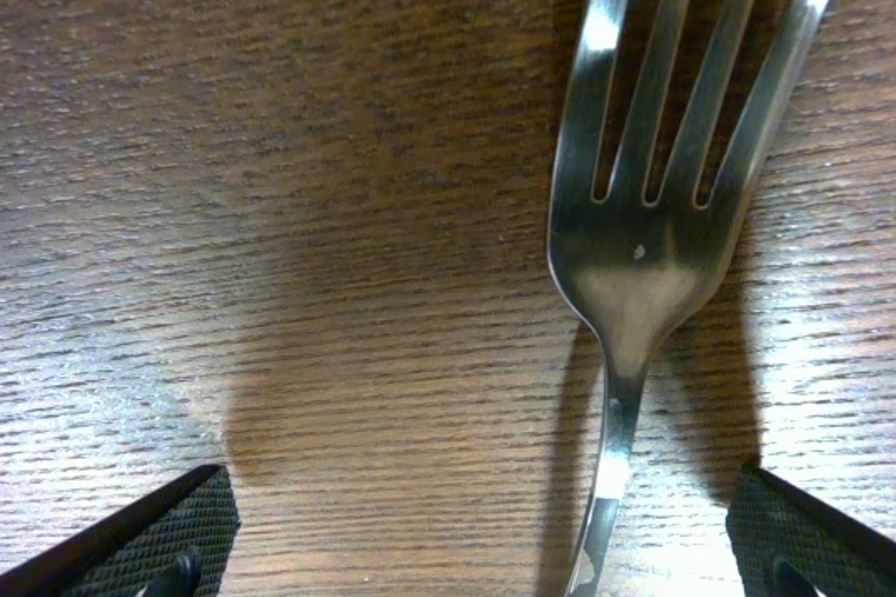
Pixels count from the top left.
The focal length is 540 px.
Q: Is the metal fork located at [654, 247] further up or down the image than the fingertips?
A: up
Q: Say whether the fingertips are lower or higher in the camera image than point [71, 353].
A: lower
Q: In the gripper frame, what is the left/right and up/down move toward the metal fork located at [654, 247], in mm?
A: right 24; up 47
